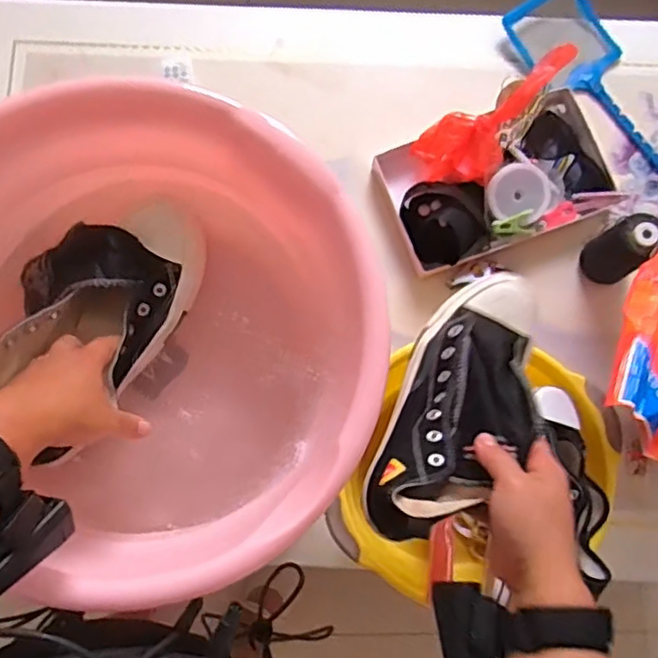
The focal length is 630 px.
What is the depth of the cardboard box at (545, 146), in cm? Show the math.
Edge pixels: (397, 219), (595, 143)
Actual span ≈ 28.7 cm
Apparent span = √((595 − 397)² + (219 − 143)²) = 212 px
Distance from the camera = focal length × actual span ÷ apparent span = 630 × 28.7 ÷ 212 = 85.3 cm
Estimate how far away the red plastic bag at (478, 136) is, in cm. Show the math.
Edge pixels: (411, 155), (577, 52)
Actual span ≈ 25.1 cm
Apparent span = √((577 − 411)² + (155 − 52)²) = 195 px
Distance from the camera = focal length × actual span ÷ apparent span = 630 × 25.1 ÷ 195 = 81.1 cm
